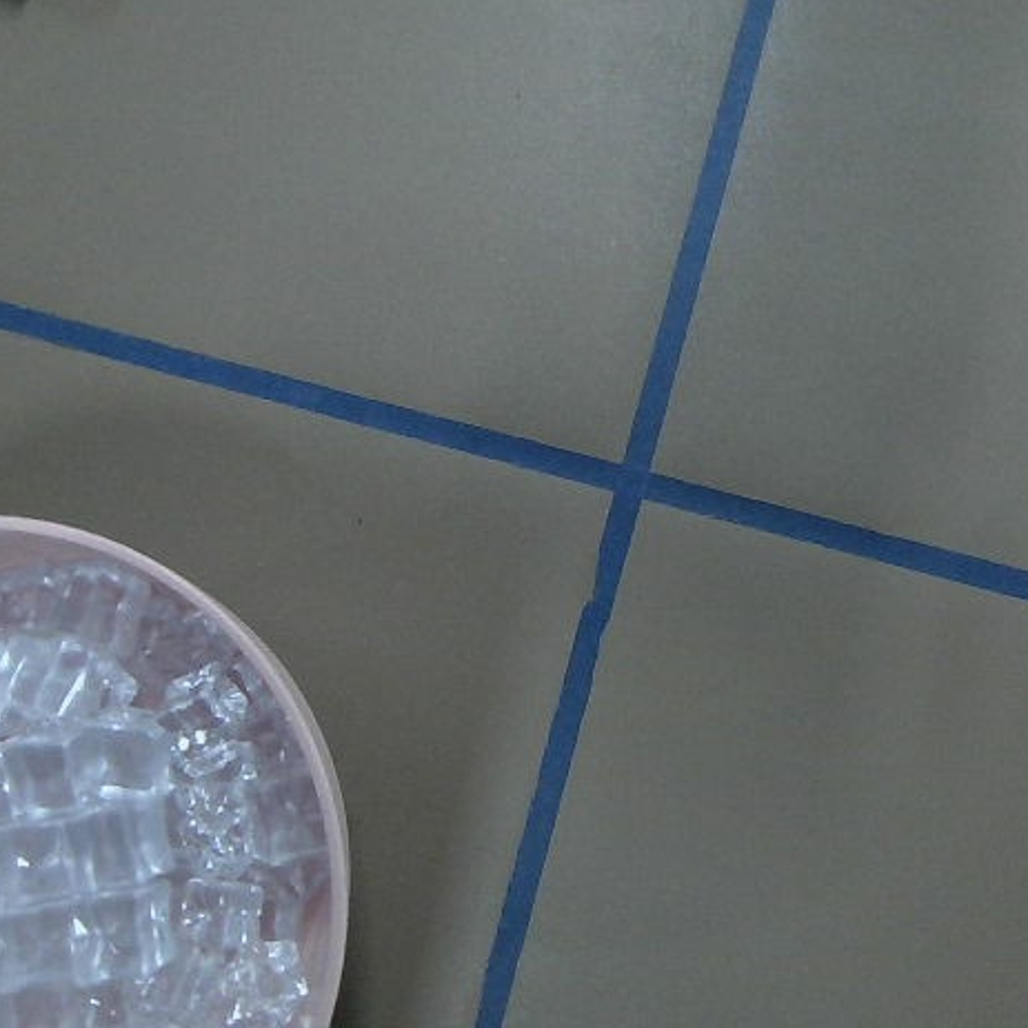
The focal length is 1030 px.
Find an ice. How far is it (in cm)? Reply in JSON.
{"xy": [118, 756], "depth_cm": 30.0}
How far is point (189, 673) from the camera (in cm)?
30.9
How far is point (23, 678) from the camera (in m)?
0.30
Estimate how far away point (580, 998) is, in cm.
35.1
